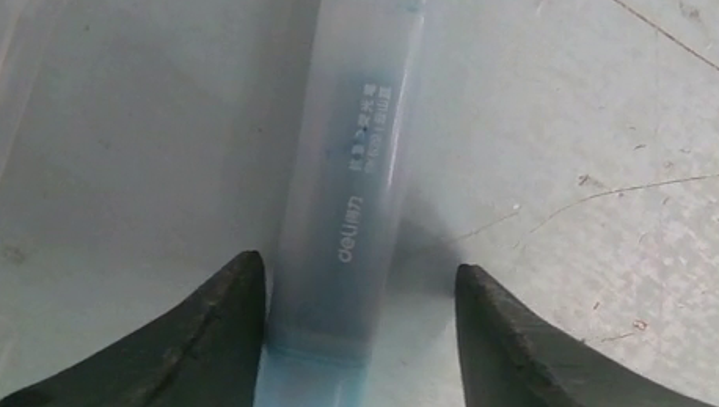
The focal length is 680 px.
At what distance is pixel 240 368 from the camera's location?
12.2 cm

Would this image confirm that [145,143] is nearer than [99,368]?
No

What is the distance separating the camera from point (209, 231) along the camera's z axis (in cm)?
15.3

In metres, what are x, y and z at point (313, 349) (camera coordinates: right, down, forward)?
(-0.010, 0.030, 0.141)

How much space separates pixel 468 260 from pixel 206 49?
72mm

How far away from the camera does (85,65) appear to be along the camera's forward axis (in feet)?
0.471

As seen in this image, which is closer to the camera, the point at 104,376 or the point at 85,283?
the point at 104,376

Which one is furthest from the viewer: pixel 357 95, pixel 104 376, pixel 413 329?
pixel 413 329

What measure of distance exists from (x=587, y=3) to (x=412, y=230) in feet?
0.193

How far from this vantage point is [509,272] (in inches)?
5.92

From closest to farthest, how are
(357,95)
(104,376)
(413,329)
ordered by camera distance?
(104,376), (357,95), (413,329)

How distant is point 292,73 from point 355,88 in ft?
0.053

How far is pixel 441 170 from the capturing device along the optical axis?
0.475ft

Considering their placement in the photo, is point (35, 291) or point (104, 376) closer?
point (104, 376)

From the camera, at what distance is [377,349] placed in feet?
0.520

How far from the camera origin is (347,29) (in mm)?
131

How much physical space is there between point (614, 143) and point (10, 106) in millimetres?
130

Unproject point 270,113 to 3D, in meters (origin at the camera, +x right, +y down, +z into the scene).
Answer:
(-0.019, -0.019, 0.143)

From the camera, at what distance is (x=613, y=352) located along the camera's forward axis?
15.4 centimetres

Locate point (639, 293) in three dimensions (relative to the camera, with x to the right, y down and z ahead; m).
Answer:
(0.062, 0.020, 0.150)

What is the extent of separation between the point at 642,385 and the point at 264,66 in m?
0.095

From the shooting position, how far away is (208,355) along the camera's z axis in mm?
97

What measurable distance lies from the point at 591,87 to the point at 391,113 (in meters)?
0.042
